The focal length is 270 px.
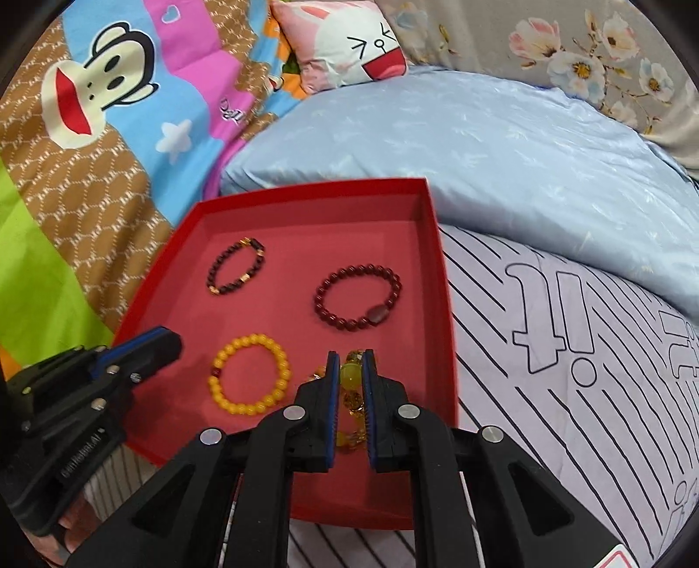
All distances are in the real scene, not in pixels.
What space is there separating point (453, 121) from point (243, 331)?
40.4 centimetres

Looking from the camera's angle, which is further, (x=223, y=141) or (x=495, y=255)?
(x=223, y=141)

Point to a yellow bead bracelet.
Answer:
(250, 380)

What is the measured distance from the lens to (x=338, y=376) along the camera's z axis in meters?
0.100

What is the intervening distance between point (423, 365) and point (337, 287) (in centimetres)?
9.0

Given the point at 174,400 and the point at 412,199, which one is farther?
the point at 412,199

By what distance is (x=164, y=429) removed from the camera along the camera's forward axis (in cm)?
15.3

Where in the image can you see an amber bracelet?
(352,393)

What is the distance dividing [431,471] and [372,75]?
0.830m

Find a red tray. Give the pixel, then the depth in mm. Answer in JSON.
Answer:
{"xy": [446, 332], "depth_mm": 133}

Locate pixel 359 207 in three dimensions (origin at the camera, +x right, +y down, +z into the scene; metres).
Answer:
(0.008, -0.080, 0.242)

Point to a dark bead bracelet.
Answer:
[236, 271]

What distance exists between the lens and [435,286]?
169mm

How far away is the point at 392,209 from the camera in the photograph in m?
0.240

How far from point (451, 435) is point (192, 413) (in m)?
0.178

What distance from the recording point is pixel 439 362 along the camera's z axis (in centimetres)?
14.2

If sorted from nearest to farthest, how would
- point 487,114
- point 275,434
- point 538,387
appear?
1. point 275,434
2. point 538,387
3. point 487,114

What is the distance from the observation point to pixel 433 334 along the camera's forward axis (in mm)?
166

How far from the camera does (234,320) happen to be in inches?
8.16

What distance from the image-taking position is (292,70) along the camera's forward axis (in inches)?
20.67

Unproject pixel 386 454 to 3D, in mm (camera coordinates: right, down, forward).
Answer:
(10, 45, 67)

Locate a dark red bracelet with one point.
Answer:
(358, 298)
